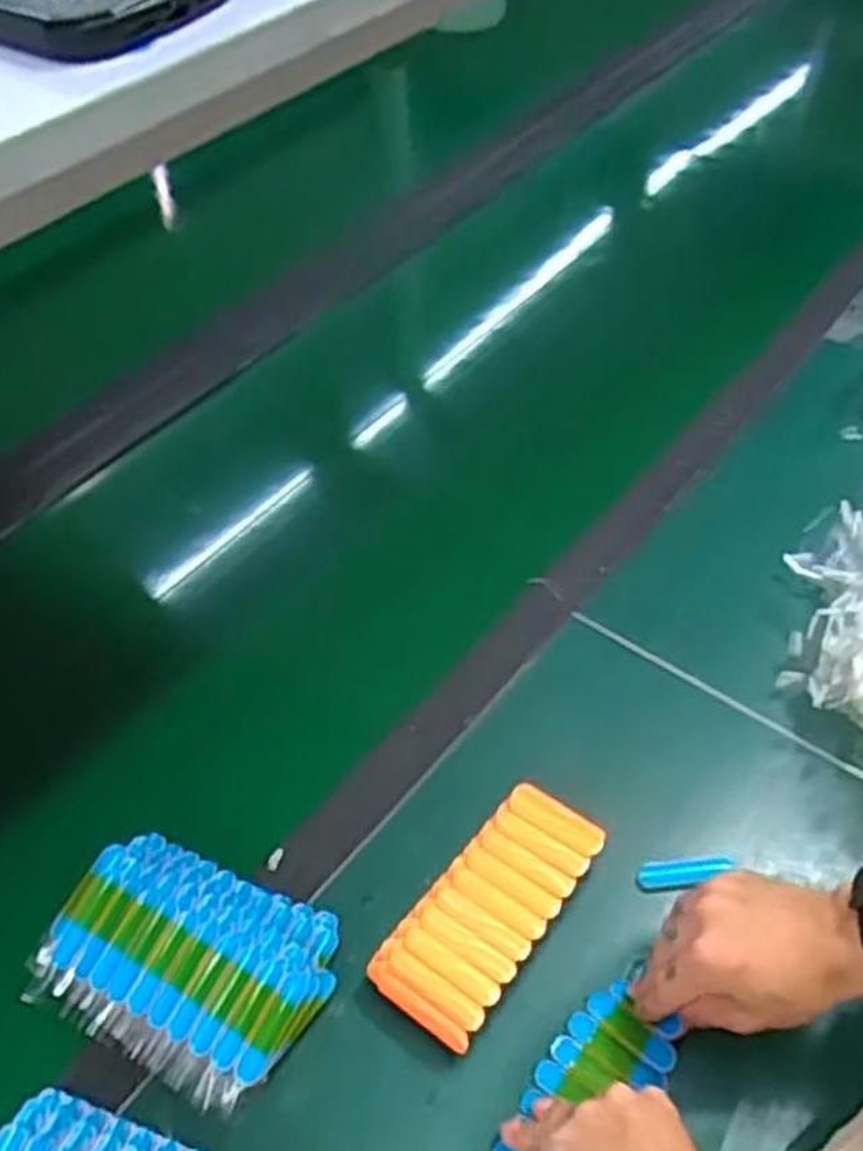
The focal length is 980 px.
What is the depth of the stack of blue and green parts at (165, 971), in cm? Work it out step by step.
Opposite edges: (78, 884), (302, 1033)
Physical size ≈ 16.0 cm
Size in pixels = √((302 − 78)² + (1033 − 884)²) = 269 px
Depth = focal length × physical size ÷ size in pixels = 980 × 16.0 ÷ 269 = 58.3 cm
